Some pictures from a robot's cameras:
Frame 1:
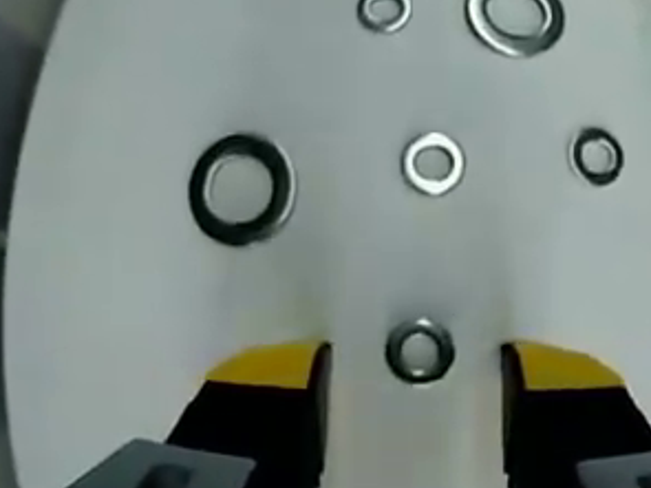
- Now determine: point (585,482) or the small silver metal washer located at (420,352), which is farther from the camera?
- The small silver metal washer located at (420,352)
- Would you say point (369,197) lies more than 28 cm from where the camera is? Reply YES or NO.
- NO
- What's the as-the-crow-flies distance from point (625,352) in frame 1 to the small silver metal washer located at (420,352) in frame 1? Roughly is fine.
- About 6 cm
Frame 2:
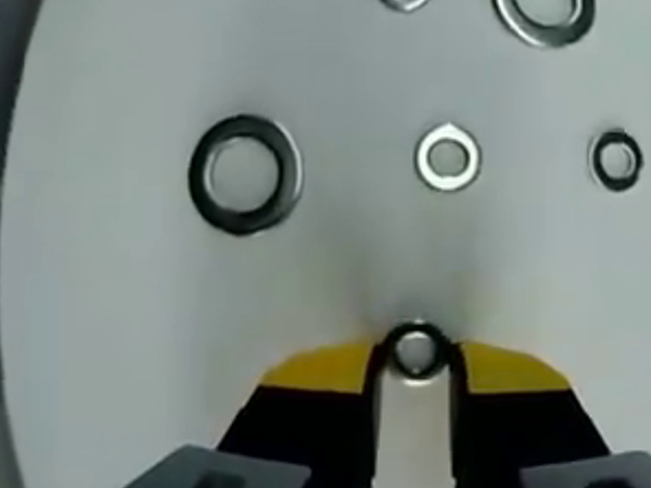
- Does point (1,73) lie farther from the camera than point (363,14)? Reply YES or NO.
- YES
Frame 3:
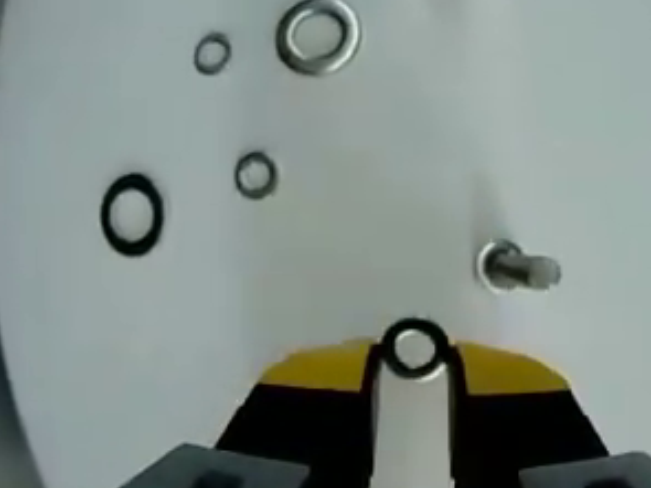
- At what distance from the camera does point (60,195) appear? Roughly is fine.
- About 20 cm
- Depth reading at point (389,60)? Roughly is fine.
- About 18 cm
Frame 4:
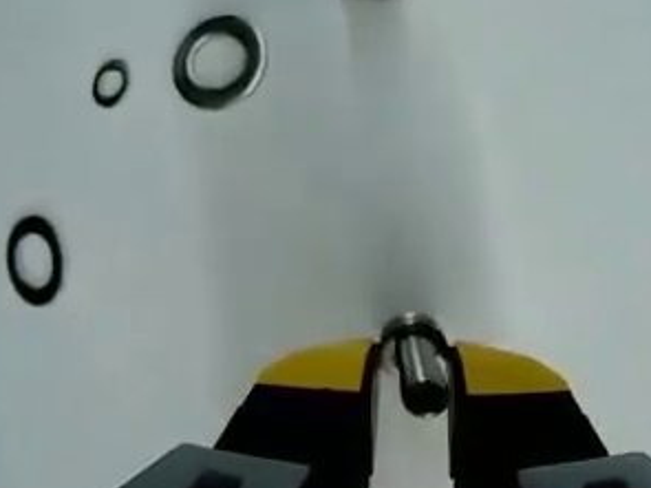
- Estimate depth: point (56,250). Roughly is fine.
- About 17 cm
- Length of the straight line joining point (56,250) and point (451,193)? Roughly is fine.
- About 15 cm
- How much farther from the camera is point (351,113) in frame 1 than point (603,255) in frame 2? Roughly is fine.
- 2 cm
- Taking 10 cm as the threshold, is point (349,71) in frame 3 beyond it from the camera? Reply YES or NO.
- YES
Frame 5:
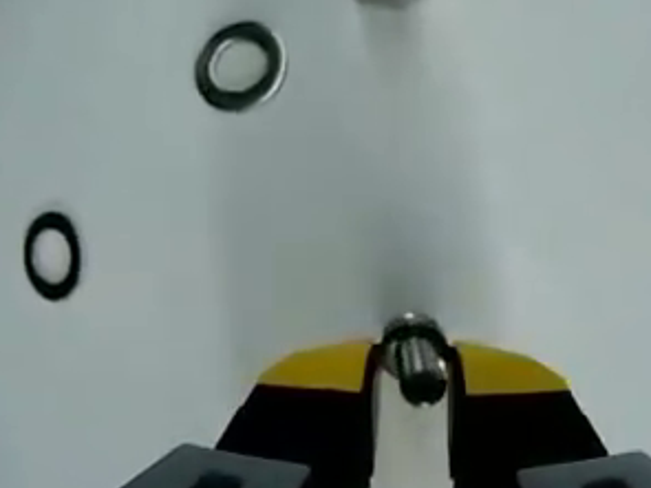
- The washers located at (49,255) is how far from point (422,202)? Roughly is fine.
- About 15 cm
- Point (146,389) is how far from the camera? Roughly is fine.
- About 17 cm
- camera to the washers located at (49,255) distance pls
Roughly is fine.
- About 17 cm
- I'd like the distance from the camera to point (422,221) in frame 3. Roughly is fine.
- About 18 cm
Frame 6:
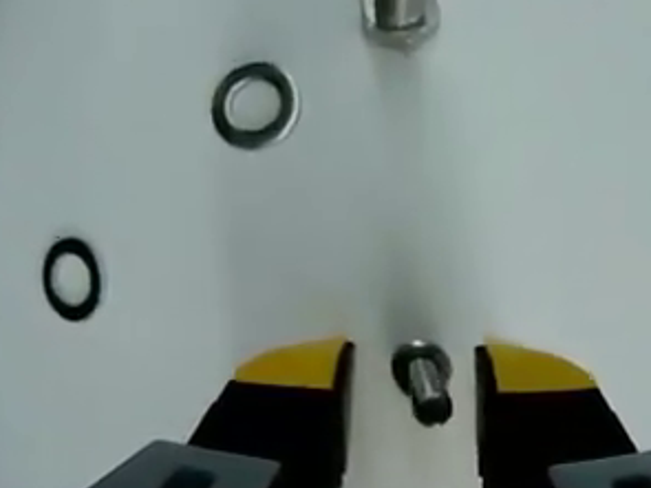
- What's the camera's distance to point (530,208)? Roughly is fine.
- About 16 cm
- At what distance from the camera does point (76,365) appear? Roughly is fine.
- About 18 cm
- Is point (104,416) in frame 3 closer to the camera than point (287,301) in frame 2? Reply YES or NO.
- NO
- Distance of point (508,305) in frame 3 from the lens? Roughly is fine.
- About 17 cm
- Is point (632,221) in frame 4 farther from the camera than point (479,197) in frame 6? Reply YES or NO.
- NO
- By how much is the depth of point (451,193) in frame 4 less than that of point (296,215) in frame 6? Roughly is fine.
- 3 cm
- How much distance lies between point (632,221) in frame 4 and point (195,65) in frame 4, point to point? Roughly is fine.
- About 17 cm
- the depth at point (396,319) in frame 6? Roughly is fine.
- About 17 cm
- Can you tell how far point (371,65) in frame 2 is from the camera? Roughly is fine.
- About 13 cm
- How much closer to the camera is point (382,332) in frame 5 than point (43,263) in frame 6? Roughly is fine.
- 3 cm
